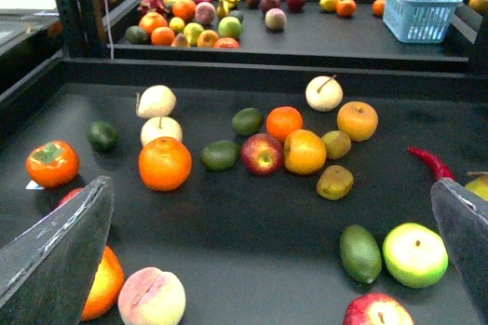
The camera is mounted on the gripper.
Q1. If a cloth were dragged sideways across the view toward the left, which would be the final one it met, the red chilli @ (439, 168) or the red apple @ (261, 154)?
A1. the red apple

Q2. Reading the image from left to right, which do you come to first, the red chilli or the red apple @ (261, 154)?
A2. the red apple

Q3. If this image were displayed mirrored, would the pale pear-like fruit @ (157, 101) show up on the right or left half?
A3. right

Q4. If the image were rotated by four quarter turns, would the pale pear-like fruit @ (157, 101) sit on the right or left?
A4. left

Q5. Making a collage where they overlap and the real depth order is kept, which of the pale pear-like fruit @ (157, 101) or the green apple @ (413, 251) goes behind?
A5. the pale pear-like fruit

